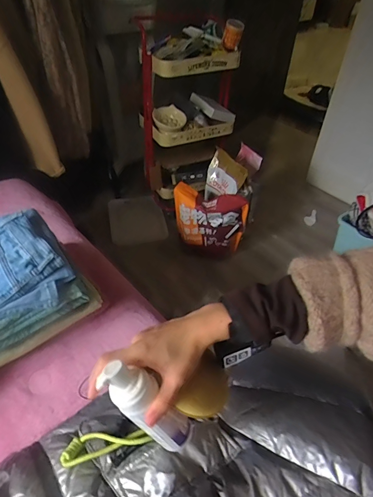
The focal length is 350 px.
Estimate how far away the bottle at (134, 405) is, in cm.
39.1
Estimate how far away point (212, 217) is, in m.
1.441
